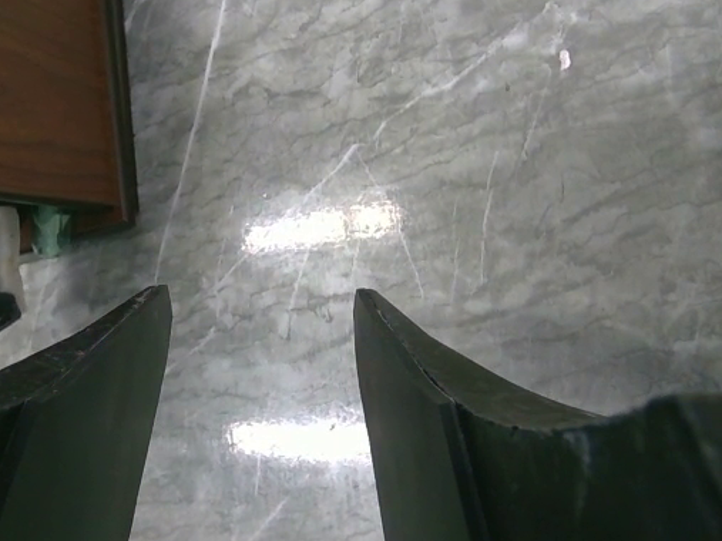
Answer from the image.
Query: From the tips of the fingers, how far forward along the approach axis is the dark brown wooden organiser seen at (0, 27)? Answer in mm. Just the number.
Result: 129
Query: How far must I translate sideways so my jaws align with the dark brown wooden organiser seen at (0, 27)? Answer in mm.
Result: 110 left
